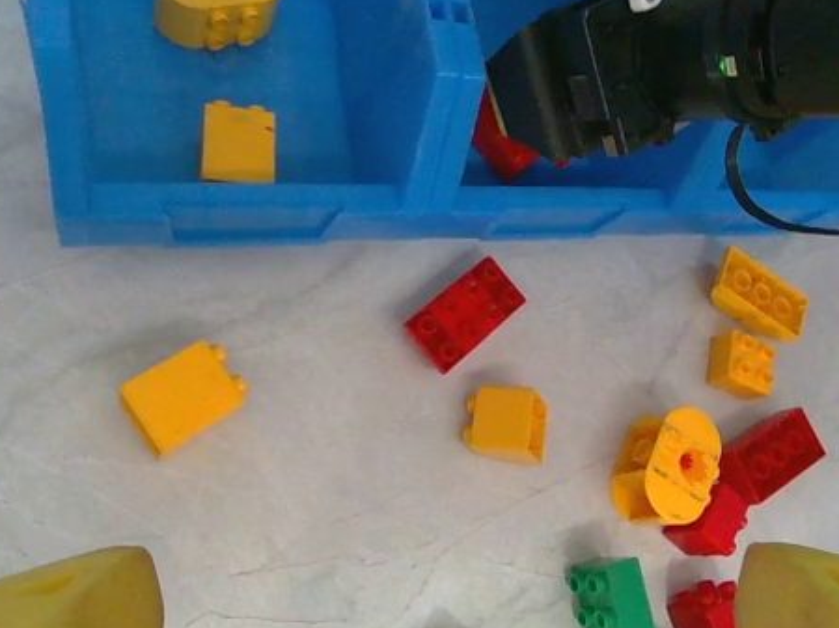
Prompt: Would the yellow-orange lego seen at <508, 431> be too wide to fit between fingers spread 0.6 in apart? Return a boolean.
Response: true

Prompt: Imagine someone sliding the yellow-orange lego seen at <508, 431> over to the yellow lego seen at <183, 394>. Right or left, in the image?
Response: left

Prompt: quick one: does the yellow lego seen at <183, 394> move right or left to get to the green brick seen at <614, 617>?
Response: right

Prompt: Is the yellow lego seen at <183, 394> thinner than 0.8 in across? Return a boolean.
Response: false

